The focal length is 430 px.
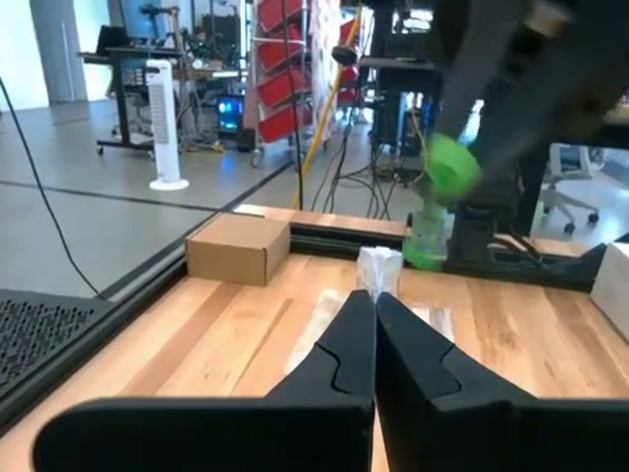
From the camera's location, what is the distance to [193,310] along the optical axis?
0.478 meters

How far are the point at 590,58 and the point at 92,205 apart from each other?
3223mm

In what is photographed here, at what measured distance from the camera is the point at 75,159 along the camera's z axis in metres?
4.015

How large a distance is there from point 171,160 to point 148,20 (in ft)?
4.418

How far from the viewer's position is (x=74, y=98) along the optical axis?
17.069ft

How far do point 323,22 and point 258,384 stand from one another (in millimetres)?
3531

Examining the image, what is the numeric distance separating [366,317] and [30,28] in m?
6.031

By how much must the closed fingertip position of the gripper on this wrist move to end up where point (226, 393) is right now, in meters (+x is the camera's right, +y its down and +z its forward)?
(-0.090, 0.114, 0.253)

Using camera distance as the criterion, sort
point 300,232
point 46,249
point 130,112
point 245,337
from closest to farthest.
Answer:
point 245,337 < point 300,232 < point 46,249 < point 130,112

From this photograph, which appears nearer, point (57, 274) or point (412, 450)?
point (412, 450)

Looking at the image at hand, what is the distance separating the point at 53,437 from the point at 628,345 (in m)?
0.551

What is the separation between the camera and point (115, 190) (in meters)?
3.216

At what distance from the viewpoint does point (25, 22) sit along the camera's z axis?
469.2 centimetres

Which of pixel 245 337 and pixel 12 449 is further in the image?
pixel 245 337

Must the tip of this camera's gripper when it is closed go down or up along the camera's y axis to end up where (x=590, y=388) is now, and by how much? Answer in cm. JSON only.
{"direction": "down", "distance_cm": 12.1}

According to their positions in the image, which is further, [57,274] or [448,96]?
[57,274]

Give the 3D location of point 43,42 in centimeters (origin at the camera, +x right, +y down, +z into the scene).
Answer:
(-301.7, -215.8, 483.7)

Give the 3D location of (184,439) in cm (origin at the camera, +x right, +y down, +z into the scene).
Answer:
(-1.1, 1.7, 3.6)

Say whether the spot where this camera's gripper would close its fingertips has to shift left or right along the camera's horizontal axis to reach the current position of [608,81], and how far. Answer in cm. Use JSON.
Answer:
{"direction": "right", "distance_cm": 8.0}

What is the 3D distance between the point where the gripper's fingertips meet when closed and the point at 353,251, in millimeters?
498

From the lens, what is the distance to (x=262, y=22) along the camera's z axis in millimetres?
3423

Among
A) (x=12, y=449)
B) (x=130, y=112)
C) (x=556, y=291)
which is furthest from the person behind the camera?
(x=130, y=112)

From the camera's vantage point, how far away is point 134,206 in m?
2.931

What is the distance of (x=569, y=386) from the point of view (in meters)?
0.379

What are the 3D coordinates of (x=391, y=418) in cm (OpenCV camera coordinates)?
(1.5, 3.5, 7.9)

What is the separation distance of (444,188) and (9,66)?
593.0cm

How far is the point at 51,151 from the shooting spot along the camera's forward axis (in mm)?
4224
